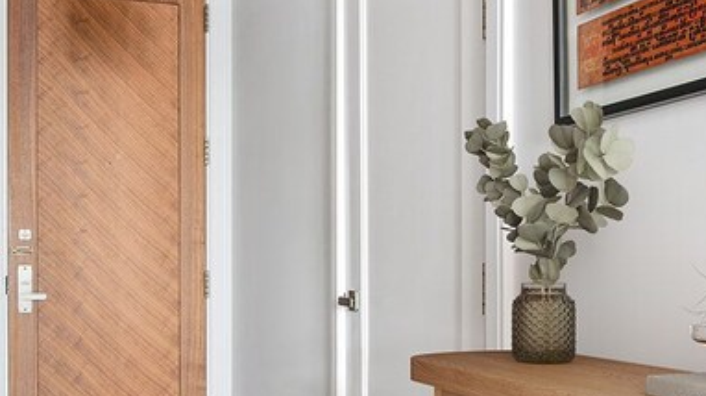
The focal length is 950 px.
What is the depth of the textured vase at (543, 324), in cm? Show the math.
Edge pixels: (543, 284), (543, 364)
Actual size ≈ 13.8 cm
Apparent size = 364 - 284 = 80 px
Distance = focal length · actual size / apparent size = 950 · 13.8 / 80 = 163.9 cm
